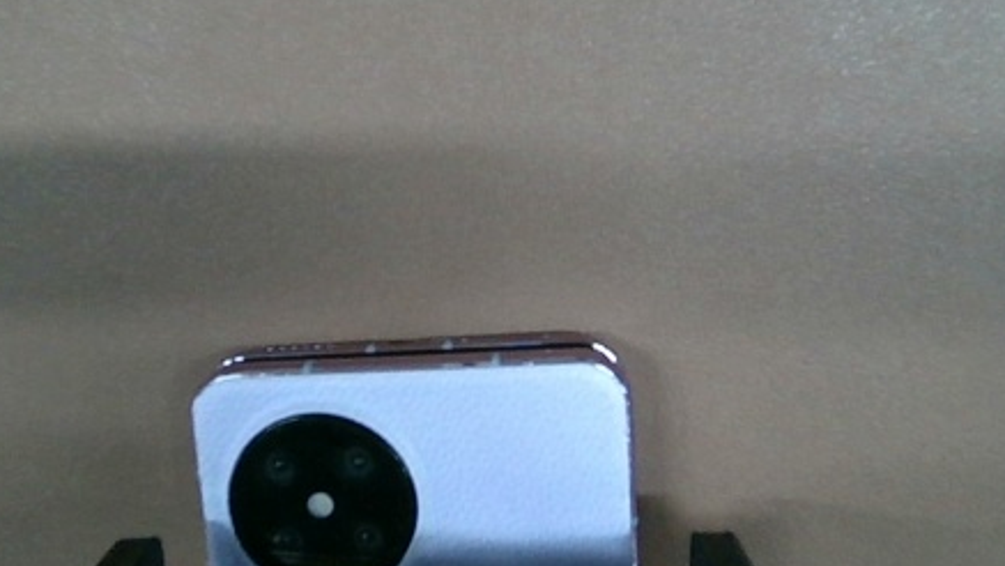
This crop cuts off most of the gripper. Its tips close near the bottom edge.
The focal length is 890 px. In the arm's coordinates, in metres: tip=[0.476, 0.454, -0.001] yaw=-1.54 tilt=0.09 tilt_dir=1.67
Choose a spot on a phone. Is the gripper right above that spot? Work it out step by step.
Phone: at (419, 532)
Going straight down, the gripper lands at: (429, 553)
Offset right in the picture: about 0.001 m
Offset up in the picture: about 0.012 m
Picture right, in the arm's axes = (cos(yaw), sin(yaw)) = (cos(-1.54), sin(-1.54)) = (0.031, -1.000)
Picture up, in the arm's axes = (-sin(yaw), cos(yaw)) = (1.000, 0.031)
Move = offset right * picture right + offset up * picture up = 0.001 * (0.031, -1.000) + 0.012 * (1.000, 0.031) = (0.012, -0.001) m
Target = tip + move = (0.476, 0.454) + (0.012, -0.001) = (0.488, 0.453) m
Length of the move = sqrt(0.012^2 + (-0.001)^2) = 0.012 m
Lined up (within 0.02 m)? 0.012 < 0.02, so yes
